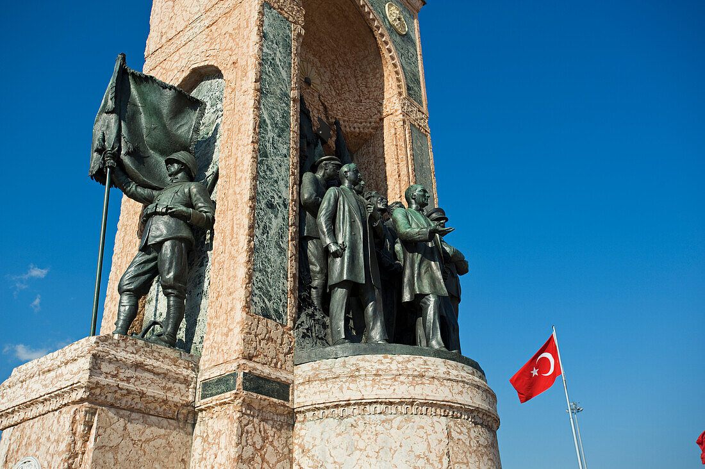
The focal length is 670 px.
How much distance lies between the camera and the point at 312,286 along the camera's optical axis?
7.24 m

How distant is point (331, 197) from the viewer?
7.33 m

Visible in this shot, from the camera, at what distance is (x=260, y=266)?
649cm

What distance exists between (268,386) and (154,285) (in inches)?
100

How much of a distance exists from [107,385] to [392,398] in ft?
7.95

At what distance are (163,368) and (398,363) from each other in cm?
213

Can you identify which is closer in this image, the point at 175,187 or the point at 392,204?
the point at 175,187

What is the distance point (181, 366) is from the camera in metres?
6.16

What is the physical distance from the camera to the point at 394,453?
5672 mm

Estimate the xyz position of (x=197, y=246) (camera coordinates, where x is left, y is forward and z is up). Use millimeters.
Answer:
(1728, 7434, -132)

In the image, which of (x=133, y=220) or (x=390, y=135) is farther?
(x=390, y=135)

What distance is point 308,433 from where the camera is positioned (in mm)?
5969

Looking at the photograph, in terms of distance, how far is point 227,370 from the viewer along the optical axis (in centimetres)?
589

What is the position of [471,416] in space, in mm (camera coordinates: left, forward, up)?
(-1104, 6184, -1693)

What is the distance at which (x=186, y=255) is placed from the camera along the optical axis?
697 cm

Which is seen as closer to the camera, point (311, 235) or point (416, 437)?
point (416, 437)

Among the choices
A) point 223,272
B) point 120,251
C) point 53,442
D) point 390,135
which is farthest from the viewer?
point 390,135

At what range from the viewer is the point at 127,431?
5641 millimetres

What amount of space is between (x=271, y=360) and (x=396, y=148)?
17.0ft

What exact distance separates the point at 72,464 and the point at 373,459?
7.96 ft

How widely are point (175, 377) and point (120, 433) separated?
69cm

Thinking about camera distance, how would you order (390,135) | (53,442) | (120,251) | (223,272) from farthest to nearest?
(390,135), (120,251), (223,272), (53,442)

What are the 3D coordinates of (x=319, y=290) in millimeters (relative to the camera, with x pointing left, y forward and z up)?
(357, 7207, -607)
